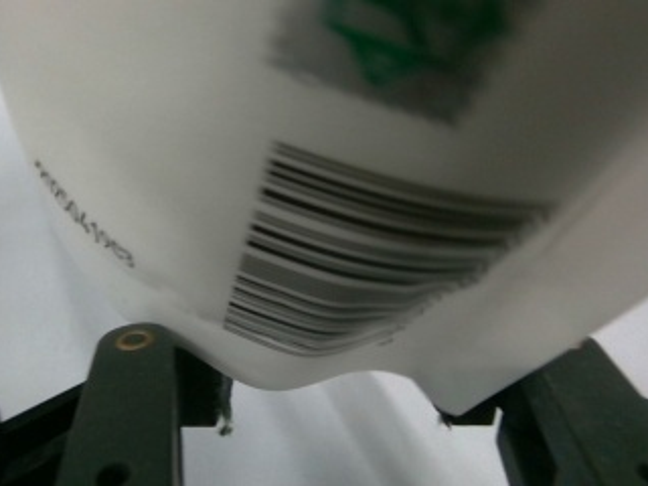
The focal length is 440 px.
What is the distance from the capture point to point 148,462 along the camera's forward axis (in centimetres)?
4.5

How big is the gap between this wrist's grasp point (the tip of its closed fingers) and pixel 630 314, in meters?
0.102

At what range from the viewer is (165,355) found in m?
0.060

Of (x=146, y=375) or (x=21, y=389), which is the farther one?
(x=21, y=389)

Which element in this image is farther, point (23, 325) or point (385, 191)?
point (23, 325)

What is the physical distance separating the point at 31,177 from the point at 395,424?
0.194m

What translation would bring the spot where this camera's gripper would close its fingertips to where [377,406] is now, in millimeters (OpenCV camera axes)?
(16, 40, 15)

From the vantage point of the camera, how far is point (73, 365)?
0.448ft

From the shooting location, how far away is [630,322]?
14.2 centimetres

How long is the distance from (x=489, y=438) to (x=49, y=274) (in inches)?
6.30

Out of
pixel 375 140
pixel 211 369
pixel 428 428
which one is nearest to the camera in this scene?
pixel 375 140

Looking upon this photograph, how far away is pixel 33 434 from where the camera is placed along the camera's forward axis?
5.7 cm

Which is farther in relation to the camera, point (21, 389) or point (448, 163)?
point (21, 389)

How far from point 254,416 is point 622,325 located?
0.376ft

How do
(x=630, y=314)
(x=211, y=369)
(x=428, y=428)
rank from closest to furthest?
(x=211, y=369) < (x=428, y=428) < (x=630, y=314)

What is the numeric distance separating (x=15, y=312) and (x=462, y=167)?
0.170 meters

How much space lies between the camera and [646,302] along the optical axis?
14.7cm

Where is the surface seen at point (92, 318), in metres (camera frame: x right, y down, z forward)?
(-0.082, 0.027, 0.148)

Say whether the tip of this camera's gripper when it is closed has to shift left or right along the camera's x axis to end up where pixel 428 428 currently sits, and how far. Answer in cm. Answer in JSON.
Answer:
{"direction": "right", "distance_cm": 3.0}

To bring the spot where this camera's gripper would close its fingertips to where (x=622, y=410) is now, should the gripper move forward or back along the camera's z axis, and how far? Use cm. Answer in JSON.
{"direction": "back", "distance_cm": 5.7}

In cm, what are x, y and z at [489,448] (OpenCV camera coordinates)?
(4.3, 5.4, 12.0)

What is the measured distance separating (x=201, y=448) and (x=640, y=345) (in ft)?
0.430

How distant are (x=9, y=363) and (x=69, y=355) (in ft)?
0.069

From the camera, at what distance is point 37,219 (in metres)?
0.180

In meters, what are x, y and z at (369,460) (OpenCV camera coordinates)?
(0.012, 0.058, 0.118)

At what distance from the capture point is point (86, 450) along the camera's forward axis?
1.81 inches

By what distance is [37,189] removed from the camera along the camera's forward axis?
0.193 meters
